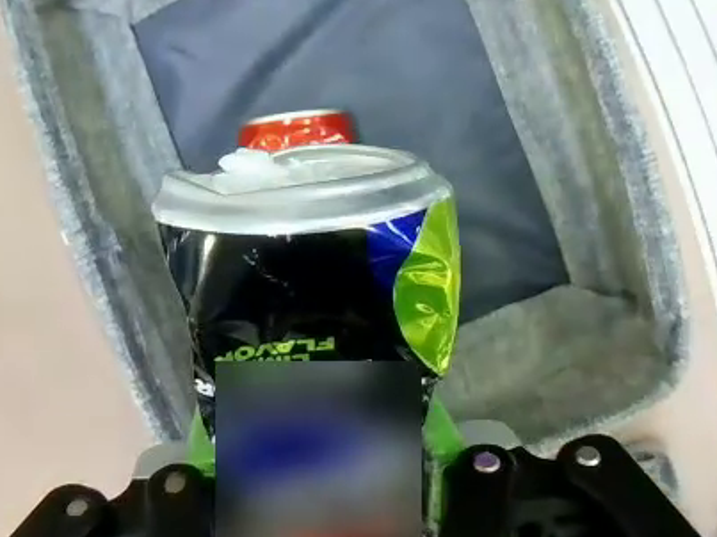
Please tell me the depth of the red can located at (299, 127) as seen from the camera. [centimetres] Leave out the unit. 25.9
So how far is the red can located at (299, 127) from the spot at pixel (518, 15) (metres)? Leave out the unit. 0.121
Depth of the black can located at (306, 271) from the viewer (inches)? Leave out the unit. 4.1
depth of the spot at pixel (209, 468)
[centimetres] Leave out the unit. 10.7
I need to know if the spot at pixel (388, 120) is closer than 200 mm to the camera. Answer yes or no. no
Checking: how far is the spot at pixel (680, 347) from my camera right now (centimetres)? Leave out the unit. 23.1
